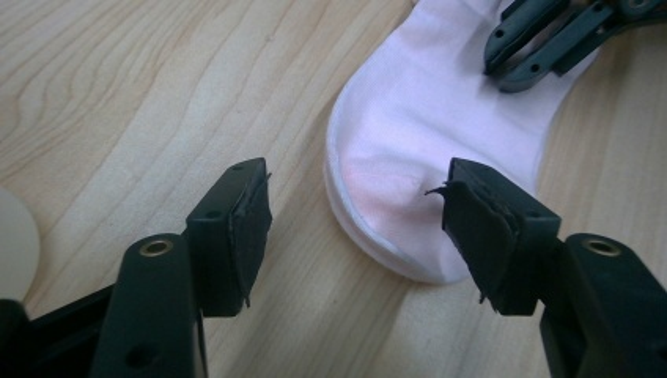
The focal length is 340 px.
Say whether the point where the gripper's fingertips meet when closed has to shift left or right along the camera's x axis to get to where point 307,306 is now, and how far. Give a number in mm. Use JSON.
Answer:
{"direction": "left", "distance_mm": 18}

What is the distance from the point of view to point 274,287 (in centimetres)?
10.5

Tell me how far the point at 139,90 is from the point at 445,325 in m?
0.14

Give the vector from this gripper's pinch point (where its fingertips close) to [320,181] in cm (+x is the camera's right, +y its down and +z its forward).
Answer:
(-1.5, -0.9, 1.0)

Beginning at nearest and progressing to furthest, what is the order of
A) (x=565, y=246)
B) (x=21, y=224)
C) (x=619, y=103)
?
(x=565, y=246), (x=21, y=224), (x=619, y=103)

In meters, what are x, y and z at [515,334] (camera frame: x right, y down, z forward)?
(0.060, 0.048, 0.111)

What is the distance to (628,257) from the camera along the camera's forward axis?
0.204ft

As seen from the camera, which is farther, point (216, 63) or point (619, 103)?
point (619, 103)

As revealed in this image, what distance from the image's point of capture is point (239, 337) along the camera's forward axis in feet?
0.32

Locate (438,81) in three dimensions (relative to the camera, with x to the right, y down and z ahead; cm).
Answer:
(4.4, -4.4, 14.1)

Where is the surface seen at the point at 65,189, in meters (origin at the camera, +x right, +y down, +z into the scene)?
(-0.085, 0.000, 0.107)

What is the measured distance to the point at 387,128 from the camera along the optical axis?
0.393 ft

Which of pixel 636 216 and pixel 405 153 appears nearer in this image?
pixel 405 153

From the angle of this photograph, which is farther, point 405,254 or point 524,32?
point 524,32

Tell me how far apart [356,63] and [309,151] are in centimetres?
5.0

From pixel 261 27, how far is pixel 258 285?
110 mm

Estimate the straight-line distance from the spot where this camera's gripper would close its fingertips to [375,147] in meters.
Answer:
0.02

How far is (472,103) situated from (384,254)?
0.251 ft

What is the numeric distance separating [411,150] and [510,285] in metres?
0.06

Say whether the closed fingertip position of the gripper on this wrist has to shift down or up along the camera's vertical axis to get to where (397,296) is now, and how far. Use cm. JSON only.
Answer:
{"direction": "down", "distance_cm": 2.8}

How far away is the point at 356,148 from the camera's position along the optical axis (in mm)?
112

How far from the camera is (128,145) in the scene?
0.383ft

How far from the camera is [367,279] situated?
11.1 cm

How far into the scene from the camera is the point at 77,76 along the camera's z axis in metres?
0.12

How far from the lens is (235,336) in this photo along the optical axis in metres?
0.10

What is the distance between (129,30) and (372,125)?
0.11 meters

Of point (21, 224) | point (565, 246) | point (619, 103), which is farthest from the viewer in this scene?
point (619, 103)
